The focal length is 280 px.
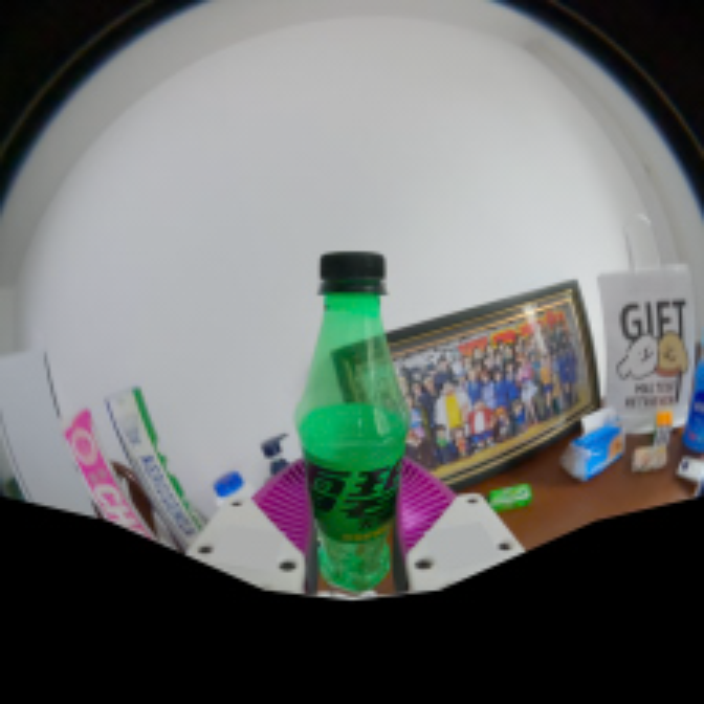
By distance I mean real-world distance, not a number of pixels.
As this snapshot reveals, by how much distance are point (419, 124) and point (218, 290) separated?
65.2cm

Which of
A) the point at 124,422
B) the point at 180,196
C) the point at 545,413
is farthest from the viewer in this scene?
the point at 180,196

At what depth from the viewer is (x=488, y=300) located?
1.808 feet

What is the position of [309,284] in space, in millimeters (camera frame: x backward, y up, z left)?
(-550, 137, 88)

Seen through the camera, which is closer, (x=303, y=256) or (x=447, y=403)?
(x=447, y=403)

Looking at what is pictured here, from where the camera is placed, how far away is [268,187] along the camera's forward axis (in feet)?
1.721

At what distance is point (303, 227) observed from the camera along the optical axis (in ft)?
1.761

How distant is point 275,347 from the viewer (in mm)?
564

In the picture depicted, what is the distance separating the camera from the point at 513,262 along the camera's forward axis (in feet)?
1.774

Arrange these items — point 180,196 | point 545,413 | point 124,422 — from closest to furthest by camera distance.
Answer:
point 124,422, point 545,413, point 180,196

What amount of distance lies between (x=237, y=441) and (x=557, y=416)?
0.757 metres

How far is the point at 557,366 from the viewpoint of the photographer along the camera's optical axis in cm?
49.6

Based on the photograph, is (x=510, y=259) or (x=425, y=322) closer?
(x=425, y=322)

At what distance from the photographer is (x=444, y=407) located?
20.01 inches

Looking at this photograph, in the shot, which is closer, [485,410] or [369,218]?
[485,410]

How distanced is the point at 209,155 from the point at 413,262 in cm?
61.0

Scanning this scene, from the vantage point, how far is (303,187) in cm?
52.6

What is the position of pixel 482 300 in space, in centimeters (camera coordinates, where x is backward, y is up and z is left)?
(-55.1, 11.2, -28.5)

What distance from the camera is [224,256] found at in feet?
1.779

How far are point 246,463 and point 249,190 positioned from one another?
0.650 m

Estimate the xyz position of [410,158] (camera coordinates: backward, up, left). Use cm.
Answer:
(-51.8, 45.1, -13.5)

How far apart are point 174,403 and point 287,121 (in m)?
0.787

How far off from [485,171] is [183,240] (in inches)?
30.22
